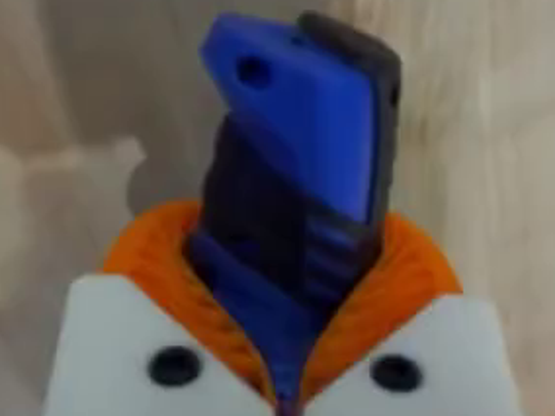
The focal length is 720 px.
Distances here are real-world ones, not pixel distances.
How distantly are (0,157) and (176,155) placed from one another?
0.173 ft

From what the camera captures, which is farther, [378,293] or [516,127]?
[516,127]

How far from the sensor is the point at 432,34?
0.23 m

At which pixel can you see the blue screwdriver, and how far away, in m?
[296, 180], 0.163 m

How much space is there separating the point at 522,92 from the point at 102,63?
148mm

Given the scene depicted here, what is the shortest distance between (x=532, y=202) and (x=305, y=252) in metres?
0.15

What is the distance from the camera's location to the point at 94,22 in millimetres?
199

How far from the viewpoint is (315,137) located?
158mm

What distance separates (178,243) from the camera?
17.5cm

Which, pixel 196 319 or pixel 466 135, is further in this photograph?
pixel 466 135

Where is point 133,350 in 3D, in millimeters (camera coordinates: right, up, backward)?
(-28, -28, -141)

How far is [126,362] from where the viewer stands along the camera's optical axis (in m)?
0.14

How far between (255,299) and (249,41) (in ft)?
0.20

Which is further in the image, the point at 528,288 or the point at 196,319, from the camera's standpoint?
the point at 528,288

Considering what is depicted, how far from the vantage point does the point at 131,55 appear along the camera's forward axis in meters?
0.21

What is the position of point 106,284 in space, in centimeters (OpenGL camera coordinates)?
(-3.8, -1.7, -15.9)

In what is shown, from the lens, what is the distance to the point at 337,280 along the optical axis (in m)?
0.17

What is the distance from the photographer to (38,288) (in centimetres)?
23.7
